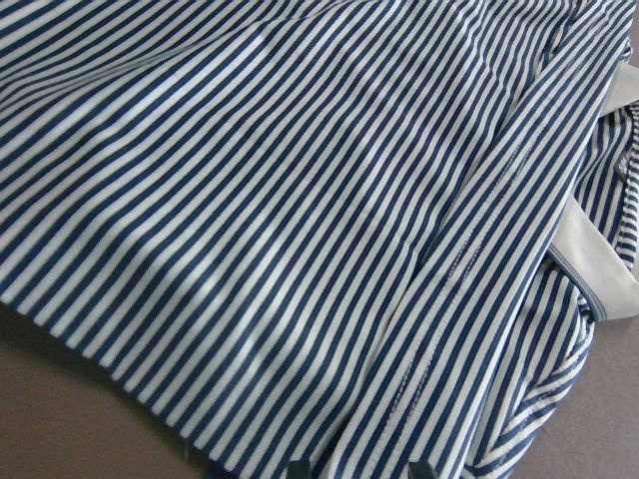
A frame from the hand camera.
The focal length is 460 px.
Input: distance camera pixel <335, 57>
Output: 25.2 cm.
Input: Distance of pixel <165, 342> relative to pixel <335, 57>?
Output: 17.3 cm.
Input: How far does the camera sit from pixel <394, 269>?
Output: 20.9 cm.
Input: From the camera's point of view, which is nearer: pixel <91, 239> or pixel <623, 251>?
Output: Pixel <91, 239>.
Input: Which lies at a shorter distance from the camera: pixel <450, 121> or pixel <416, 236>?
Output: Pixel <416, 236>.
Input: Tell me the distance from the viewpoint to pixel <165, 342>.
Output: 16.8 cm.
